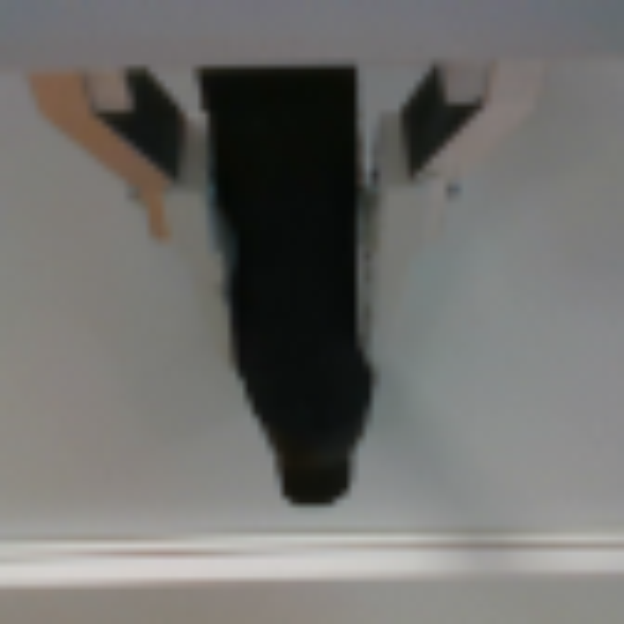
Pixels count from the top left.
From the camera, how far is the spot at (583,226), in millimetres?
~346 millimetres

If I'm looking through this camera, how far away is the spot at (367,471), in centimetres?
~43.3 centimetres

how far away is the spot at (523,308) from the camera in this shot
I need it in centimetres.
~37.0 centimetres

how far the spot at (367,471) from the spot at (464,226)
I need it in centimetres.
~15.9 centimetres

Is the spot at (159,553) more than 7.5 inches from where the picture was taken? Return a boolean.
true

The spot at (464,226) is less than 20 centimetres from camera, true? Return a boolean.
false

